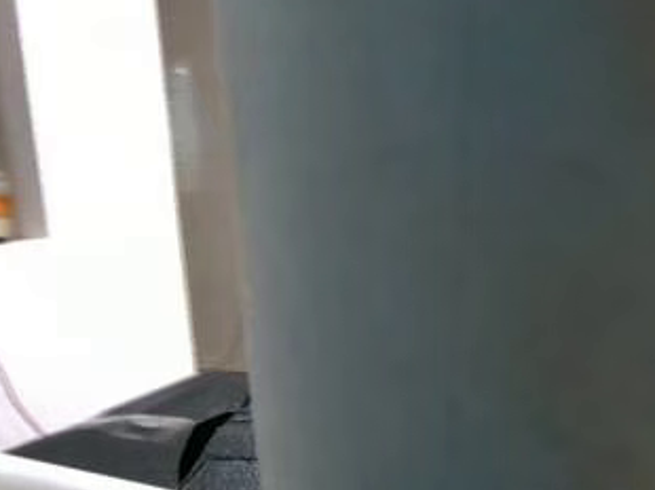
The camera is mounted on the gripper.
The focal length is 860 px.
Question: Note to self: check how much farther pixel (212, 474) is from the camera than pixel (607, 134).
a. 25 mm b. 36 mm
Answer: b. 36 mm

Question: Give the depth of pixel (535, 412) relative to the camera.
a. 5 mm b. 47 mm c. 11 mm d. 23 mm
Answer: b. 47 mm

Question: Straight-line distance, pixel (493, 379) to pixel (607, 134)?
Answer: 15 mm

